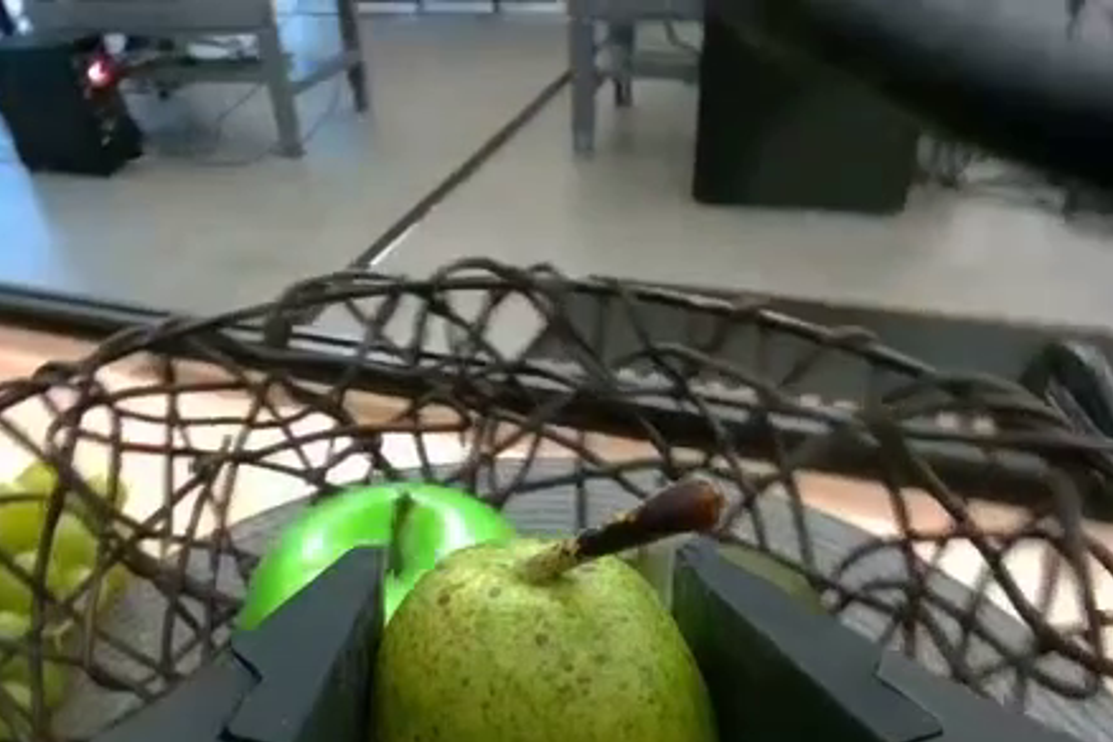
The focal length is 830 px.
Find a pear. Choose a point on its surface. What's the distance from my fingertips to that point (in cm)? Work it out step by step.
Where the fingertips would meet: at (551, 589), depth ≈ 10.9 cm
Pear: at (537, 725), depth ≈ 8.0 cm
Ahead = object depth − fingertip depth = 8.0 − 10.9 = -2.9 cm
Right of the fingertips ≈ -0.4 cm
Down from the fingertips ≈ 0.8 cm
Straight-line distance = √(ahead² + right² + down²) = √((-2.9)² + (-0.4)² + 0.8²) = 3.0 cm
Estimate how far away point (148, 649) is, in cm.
24.3
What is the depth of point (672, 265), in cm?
213.8
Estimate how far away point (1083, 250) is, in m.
2.019
